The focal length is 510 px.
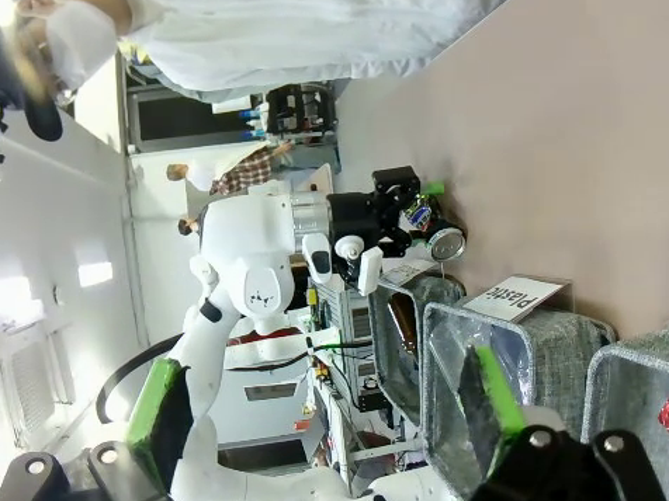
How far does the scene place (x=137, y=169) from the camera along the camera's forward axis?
192.78 inches

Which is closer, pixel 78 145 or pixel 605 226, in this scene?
pixel 605 226

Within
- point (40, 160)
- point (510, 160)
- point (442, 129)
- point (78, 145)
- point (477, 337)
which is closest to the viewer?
point (510, 160)

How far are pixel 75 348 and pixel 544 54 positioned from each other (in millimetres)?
3484

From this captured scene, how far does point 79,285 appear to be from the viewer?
11.257ft

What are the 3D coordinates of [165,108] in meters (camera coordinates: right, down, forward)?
(-1.736, -1.454, 4.914)

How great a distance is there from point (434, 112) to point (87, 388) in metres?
3.348

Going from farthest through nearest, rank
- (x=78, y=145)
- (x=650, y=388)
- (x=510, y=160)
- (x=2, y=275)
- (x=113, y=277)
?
(x=113, y=277), (x=78, y=145), (x=2, y=275), (x=510, y=160), (x=650, y=388)

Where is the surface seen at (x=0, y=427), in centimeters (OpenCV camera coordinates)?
(-164.0, 90.4, 205.2)

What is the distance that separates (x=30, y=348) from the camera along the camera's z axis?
253.8 cm

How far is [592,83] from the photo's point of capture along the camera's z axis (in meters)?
0.394

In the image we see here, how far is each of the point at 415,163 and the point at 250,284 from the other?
356 millimetres

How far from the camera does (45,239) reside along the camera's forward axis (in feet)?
9.775

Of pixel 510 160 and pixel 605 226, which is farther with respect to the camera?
pixel 510 160

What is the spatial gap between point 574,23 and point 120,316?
444.1 centimetres

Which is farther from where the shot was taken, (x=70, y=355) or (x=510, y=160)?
(x=70, y=355)

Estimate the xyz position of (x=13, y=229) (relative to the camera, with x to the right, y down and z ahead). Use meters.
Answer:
(-1.847, -0.105, 2.541)

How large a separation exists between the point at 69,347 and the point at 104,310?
2.755 ft

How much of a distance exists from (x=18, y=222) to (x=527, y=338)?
3.019 metres

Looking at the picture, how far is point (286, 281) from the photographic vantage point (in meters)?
0.698

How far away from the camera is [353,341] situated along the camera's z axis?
7.579ft

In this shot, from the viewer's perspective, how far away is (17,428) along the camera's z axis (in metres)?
2.206

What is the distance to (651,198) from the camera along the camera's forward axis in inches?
13.79
